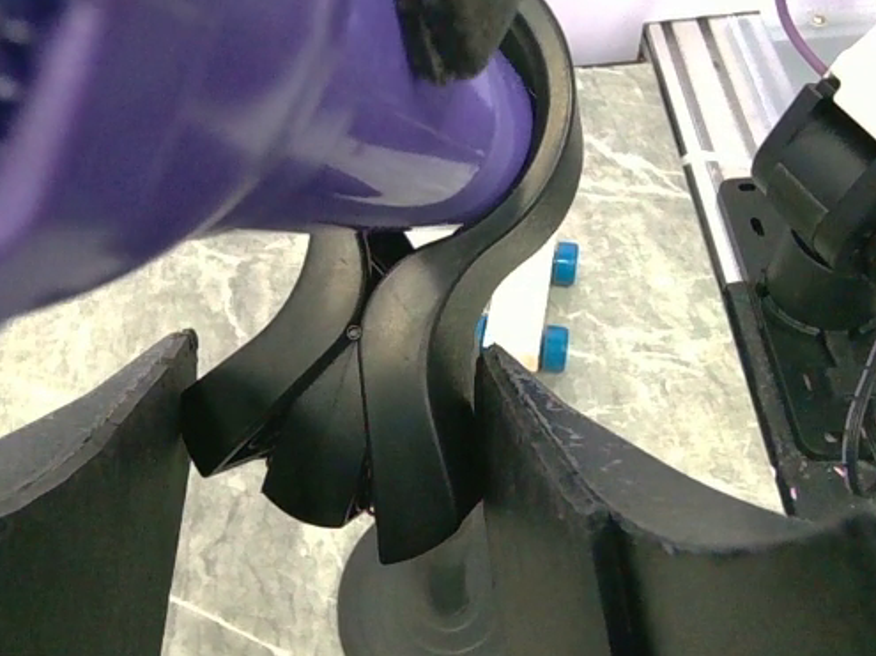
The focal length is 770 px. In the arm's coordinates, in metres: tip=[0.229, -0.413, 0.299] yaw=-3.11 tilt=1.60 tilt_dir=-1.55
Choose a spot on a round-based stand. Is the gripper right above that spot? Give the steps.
Round-based stand: pixel (420, 616)
Going straight down, the gripper lands at: (342, 357)
Offset right in the picture ≈ -0.015 m, after correcting for the viewing angle (in raw pixels, the point is right of the landing spot)
Offset up in the picture ≈ 0.030 m, after correcting for the viewing angle (in raw pixels, the point is below the landing spot)
Picture right, in the arm's axes = (cos(yaw), sin(yaw)) = (cos(-3.11), sin(-3.11)) = (-1.000, -0.032)
Picture up, in the arm's axes = (-sin(yaw), cos(yaw)) = (0.032, -1.000)
Move = offset right · picture right + offset up · picture up = -0.015 · (-1.000, -0.032) + 0.030 · (0.032, -1.000) = (0.016, -0.030) m
New position = tip + move = (0.229, -0.413) + (0.016, -0.030) = (0.245, -0.443) m
Distance to move = √(0.016² + (-0.030)²) = 0.034 m
Lined up (within 0.02 m)? 0.034 ≥ 0.02, so no
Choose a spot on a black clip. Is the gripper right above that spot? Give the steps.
Black clip: pixel (340, 396)
Going straight down, the gripper lands at: (342, 357)
Offset right in the picture ≈ 0.002 m
Offset up in the picture ≈ -0.015 m
Picture right, in the arm's axes = (cos(yaw), sin(yaw)) = (cos(-3.11), sin(-3.11)) = (-1.000, -0.032)
Picture up, in the arm's axes = (-sin(yaw), cos(yaw)) = (0.032, -1.000)
Move = offset right · picture right + offset up · picture up = 0.002 · (-1.000, -0.032) + (-0.015) · (0.032, -1.000) = (-0.002, 0.015) m
New position = tip + move = (0.229, -0.413) + (-0.002, 0.015) = (0.227, -0.398) m
Distance to move = √((-0.002)² + 0.015²) = 0.015 m
Lined up (within 0.02 m)? 0.015 < 0.02, so yes
